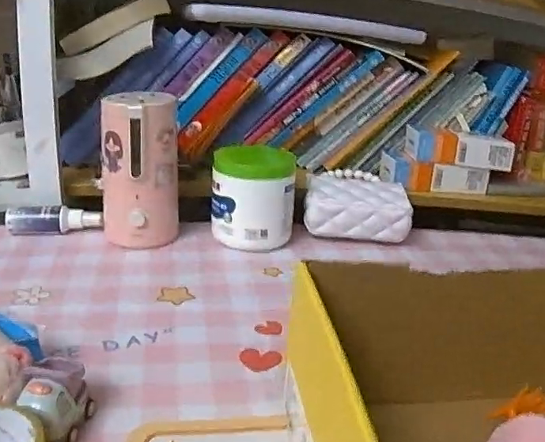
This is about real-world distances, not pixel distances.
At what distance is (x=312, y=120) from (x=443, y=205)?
212 mm

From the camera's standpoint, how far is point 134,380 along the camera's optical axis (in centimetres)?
43.6

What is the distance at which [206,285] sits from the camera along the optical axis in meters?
0.587

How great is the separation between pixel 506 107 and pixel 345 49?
0.259 metres

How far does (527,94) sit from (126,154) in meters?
0.603

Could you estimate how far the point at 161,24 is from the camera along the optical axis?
2.469 feet

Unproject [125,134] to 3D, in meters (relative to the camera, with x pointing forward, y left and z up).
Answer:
(0.608, 0.153, 0.095)

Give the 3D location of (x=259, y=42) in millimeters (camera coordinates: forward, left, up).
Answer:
(763, 16, 239)

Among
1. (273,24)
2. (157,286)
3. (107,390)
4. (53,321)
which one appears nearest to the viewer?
(107,390)

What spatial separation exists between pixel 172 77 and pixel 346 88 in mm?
231

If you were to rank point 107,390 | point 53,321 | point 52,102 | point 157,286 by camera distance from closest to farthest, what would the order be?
1. point 107,390
2. point 53,321
3. point 157,286
4. point 52,102

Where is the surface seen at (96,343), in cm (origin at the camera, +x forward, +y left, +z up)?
(48.0, 15.0, -10.1)

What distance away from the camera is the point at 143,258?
0.635 meters

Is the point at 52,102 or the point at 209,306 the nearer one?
the point at 209,306

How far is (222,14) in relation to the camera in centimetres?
70.7

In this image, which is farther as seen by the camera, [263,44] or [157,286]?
[263,44]

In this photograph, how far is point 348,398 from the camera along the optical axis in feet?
0.824

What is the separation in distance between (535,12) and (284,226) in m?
0.468

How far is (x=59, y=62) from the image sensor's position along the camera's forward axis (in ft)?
2.280

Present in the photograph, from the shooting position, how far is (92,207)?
742mm

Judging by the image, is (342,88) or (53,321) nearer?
(53,321)

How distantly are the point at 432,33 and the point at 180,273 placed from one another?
0.527m

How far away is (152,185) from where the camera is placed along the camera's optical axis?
2.084ft
